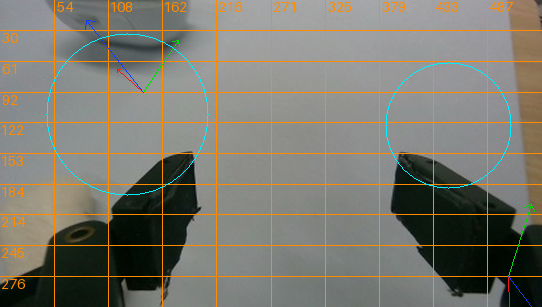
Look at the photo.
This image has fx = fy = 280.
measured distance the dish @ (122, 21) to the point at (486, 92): 33.0 centimetres
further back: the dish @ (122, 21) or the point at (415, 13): The point at (415, 13)
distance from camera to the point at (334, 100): 23.5 centimetres
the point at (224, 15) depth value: 30.5 centimetres
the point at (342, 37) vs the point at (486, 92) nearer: The point at (486, 92)
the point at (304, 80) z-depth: 24.8 centimetres
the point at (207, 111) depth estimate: 22.5 centimetres
